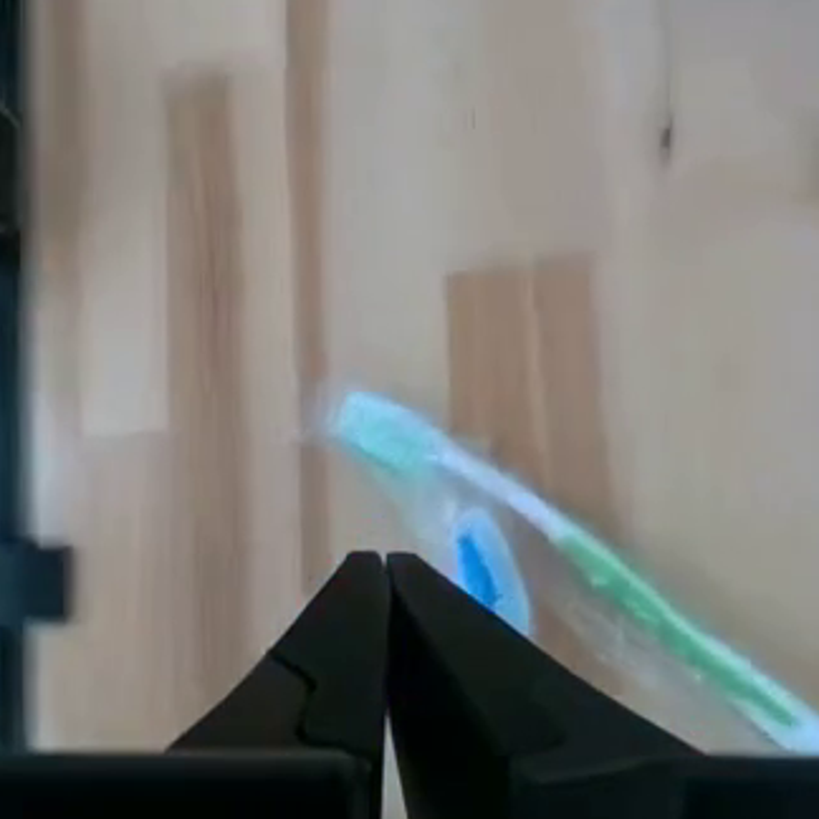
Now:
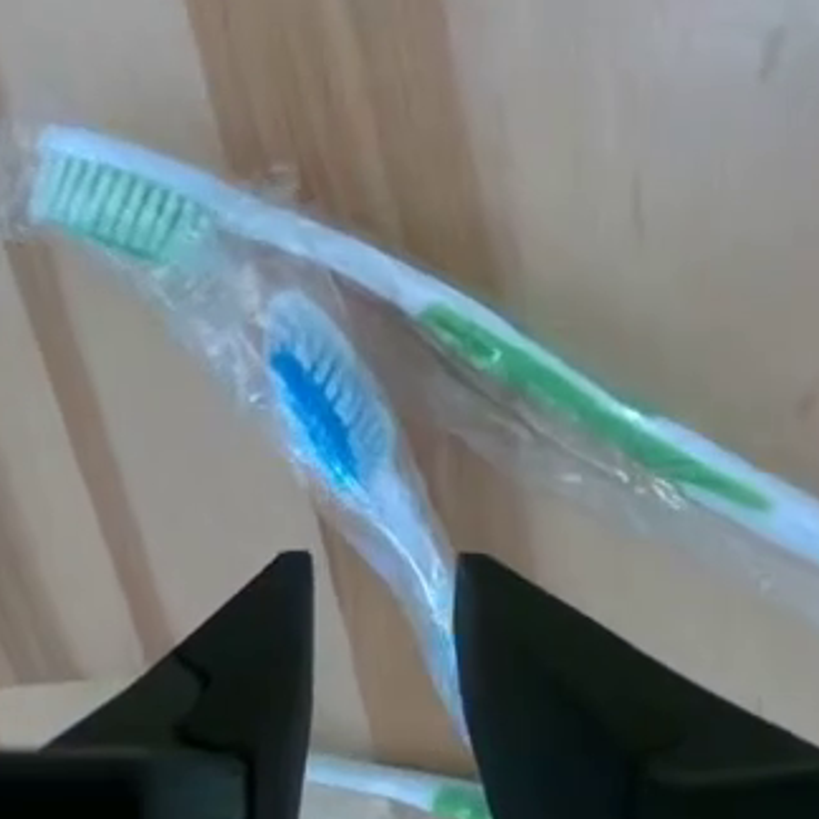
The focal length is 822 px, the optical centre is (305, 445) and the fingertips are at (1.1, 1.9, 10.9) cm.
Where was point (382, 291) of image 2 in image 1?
[534, 522]
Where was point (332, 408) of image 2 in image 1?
[490, 577]
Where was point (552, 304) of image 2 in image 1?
[654, 555]
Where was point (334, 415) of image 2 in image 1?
[490, 582]
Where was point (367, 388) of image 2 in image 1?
[515, 577]
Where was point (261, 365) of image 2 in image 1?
[450, 548]
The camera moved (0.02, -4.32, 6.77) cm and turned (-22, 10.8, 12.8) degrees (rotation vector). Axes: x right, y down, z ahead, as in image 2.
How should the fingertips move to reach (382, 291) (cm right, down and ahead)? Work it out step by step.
In image 1: (534, 522)
Lens distortion: small
Without the rotation = (534, 522) rotated by (22, -10.8, -12.8) degrees = (355, 167)
Parallax in y = 167 − 291 = -124 px
Pixels from centre = 167 − 445 = -278 px
Depth = (focal length × move down − pixels from centre × move ahead) ÷ parallax = (822 × (-4.32) − (-278) × 6.77) ÷ (-124) = (-3551.04 − (-1882.06)) ÷ (-124) = -1668.98 ÷ (-124) = 13.5 cm
Right of the camera = (x − centre x) × depth ÷ focal length = (382 − 305) × 13.5 ÷ 822 = 1.3 cm
Down from the camera = (y − centre y) × depth ÷ focal length = (291 − 445) × 13.5 ÷ 822 = -2.5 cm
From the fingertips = (right, down, depth) − fingertips = (1.3, -2.5, 13.5) − (1.1, 1.9, 10.9) = (0.2, -4.4, 2.6) cm
Would the fingertips close on that exact spot? no
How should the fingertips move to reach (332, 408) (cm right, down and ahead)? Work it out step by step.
In image 1: (490, 577)
Lens distortion: small
Without the rotation = (490, 577) rotated by (22, -10.8, -12.8) degrees = (322, 232)
Parallax in y = 232 − 408 = -176 px
Pixels from centre = 232 − 445 = -213 px
Depth = (focal length × move down − pixels from centre × move ahead) ÷ parallax = (822 × (-4.32) − (-213) × 6.77) ÷ (-176) = (-3551.04 − (-1442.01)) ÷ (-176) = -2109.03 ÷ (-176) = 12.0 cm
Right of the camera = (x − centre x) × depth ÷ focal length = (332 − 305) × 12.0 ÷ 822 = 0.4 cm
Down from the camera = (y − centre y) × depth ÷ focal length = (408 − 445) × 12.0 ÷ 822 = -0.5 cm
From the fingertips = (right, down, depth) − fingertips = (0.4, -0.5, 12.0) − (1.1, 1.9, 10.9) = (-0.7, -2.4, 1.1) cm
Would the fingertips close on that exact spot? no
